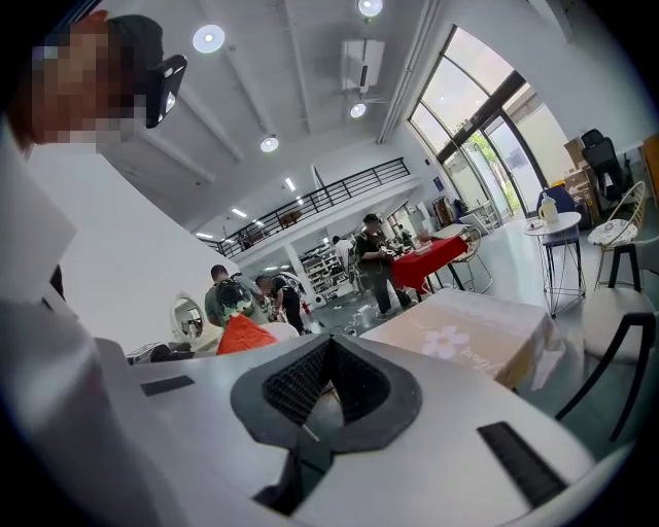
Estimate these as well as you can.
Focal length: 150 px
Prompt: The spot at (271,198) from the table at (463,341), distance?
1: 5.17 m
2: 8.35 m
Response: 2

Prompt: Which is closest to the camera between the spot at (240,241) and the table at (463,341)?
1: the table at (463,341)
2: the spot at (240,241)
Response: 1

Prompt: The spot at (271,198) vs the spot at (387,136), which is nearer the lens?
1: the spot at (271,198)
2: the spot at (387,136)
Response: 2

